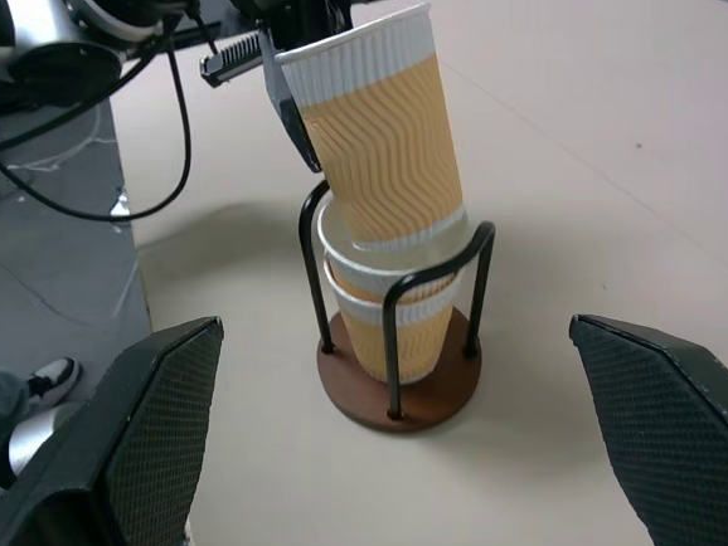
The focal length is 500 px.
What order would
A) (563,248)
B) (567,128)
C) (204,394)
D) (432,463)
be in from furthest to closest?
1. (567,128)
2. (563,248)
3. (432,463)
4. (204,394)

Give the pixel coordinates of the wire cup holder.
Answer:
(399, 357)

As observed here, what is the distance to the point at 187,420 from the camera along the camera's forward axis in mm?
80

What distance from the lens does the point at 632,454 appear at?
8.4cm

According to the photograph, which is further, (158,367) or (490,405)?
(490,405)

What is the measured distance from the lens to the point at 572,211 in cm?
39.1

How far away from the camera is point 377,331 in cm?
24.8

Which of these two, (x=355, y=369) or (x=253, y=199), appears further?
(x=253, y=199)

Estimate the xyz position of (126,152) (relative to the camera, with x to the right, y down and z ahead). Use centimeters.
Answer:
(-24.1, -12.2, 49.7)

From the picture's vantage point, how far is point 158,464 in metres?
0.067

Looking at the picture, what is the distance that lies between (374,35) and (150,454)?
0.147 metres

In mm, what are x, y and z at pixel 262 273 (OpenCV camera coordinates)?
(-76, 1, 371)

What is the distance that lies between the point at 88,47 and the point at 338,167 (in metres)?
0.221

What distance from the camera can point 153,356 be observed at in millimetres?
74

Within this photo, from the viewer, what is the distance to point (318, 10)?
0.804 feet

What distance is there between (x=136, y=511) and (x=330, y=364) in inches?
9.64

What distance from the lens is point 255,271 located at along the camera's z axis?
37.4 cm

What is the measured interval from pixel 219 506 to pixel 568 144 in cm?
40.3
